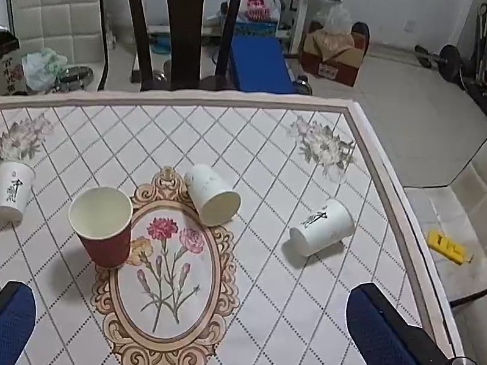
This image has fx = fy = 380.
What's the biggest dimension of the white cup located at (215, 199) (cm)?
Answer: about 10.5 cm
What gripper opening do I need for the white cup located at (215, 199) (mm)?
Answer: about 63 mm
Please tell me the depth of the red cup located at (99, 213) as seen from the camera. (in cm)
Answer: about 50.7 cm
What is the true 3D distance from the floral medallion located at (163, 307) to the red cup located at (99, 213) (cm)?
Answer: about 16.3 cm
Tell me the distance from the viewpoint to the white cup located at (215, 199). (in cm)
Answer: about 58.2 cm
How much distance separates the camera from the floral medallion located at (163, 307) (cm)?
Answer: about 52.2 cm
